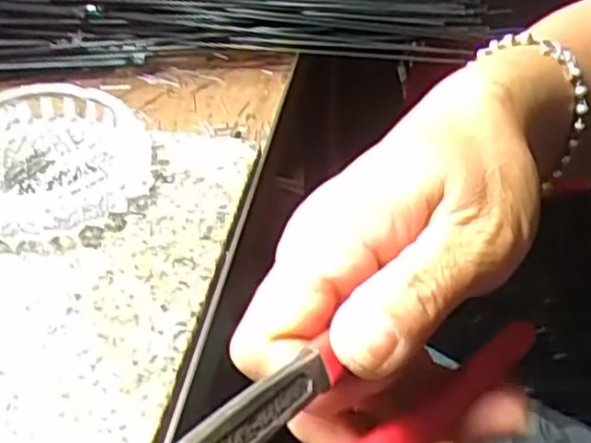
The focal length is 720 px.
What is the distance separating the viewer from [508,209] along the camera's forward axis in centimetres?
19.3

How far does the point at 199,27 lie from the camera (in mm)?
574

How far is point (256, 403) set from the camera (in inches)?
5.84

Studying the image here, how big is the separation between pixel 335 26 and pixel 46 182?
26.3cm

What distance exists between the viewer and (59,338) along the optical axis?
0.347 m

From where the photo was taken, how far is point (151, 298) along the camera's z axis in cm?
36.5

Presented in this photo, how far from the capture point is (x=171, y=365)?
0.334 m

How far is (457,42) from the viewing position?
560 mm

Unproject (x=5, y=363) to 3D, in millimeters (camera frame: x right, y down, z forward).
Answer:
(-136, 66, 335)

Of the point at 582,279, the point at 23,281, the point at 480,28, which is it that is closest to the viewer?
the point at 23,281

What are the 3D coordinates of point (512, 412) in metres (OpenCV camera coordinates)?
(0.061, 0.053, 0.203)

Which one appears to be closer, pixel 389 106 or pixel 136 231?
pixel 136 231

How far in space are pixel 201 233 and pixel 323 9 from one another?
0.260 meters

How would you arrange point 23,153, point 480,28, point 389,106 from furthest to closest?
point 389,106, point 480,28, point 23,153

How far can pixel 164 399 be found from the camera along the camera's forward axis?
1.055 ft

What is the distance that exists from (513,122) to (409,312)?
0.081 m

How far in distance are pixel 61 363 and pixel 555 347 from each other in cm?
36.1

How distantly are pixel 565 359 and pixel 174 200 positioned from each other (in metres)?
0.315

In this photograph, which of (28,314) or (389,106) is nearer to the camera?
(28,314)

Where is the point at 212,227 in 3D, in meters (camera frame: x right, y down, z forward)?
(-0.047, 0.003, 0.405)

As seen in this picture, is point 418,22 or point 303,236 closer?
point 303,236

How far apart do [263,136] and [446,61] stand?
165 mm

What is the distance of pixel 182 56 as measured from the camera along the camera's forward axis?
0.586 metres
